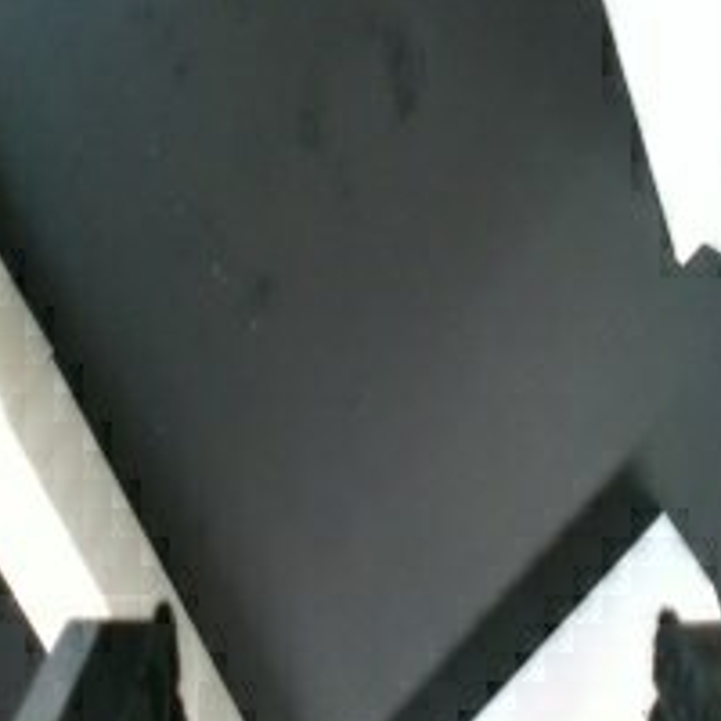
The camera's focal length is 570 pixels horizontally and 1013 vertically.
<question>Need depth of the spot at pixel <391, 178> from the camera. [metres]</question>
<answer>0.182</answer>
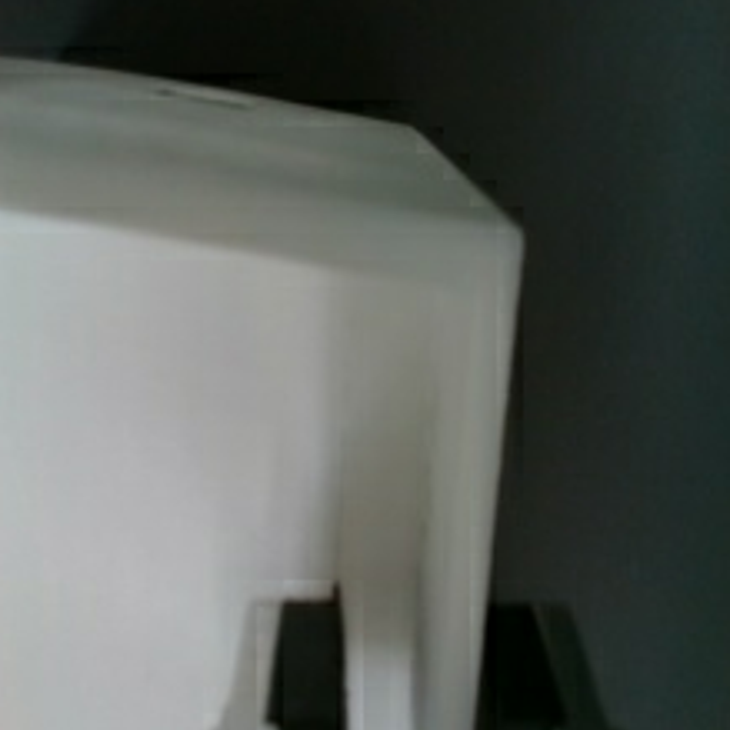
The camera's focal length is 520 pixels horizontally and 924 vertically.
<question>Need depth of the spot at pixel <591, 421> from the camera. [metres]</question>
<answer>0.187</answer>
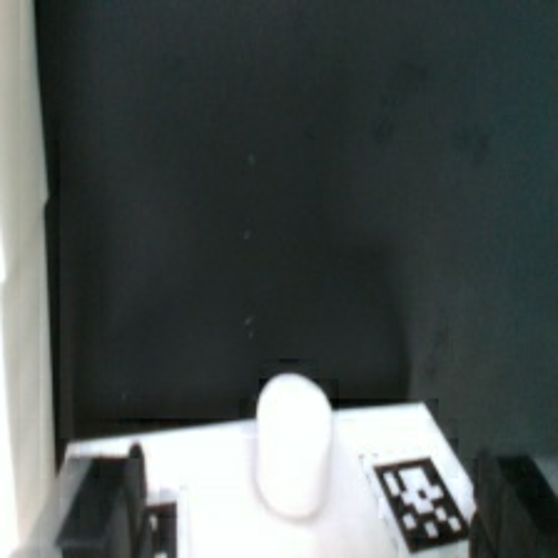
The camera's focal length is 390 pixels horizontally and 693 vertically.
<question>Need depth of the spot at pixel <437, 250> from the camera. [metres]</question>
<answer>0.130</answer>
